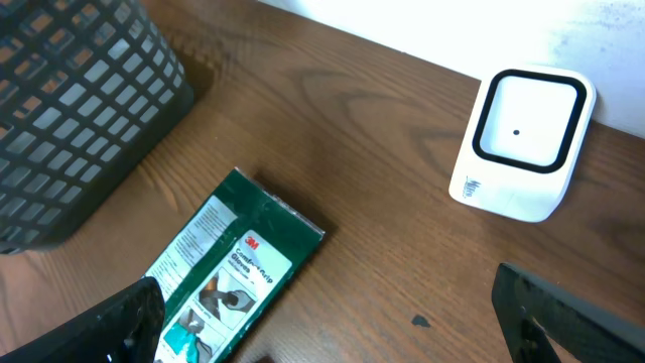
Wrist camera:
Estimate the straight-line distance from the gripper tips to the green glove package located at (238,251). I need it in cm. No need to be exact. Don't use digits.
twenty-six centimetres
